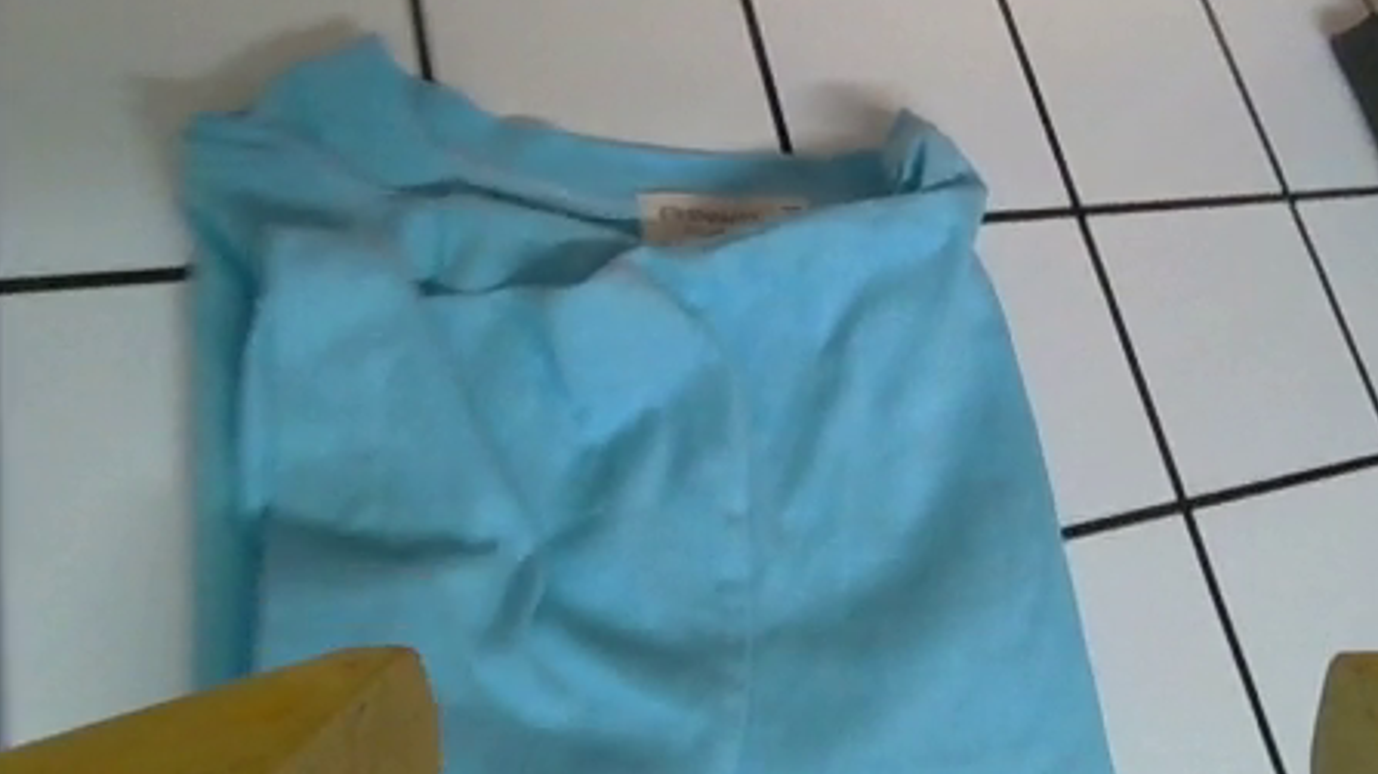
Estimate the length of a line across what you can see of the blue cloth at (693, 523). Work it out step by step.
Actual size ≈ 21.2 cm
Edges: (200, 544), (1050, 508)
Size in pixels = sqrt((1050 - 200)^2 + (544 - 508)^2) = 851 px
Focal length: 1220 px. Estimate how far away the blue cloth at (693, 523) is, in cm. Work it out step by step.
Distance = focal length * actual size / size in pixels = 1220 * 21.2 / 851 = 30.4 cm
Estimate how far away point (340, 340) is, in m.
0.273
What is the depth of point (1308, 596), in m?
0.375
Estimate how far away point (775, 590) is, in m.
0.304
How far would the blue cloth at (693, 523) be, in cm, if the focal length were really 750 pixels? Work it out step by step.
Distance = focal length * actual size / size in pixels = 750 * 21.2 / 851 = 18.7 cm
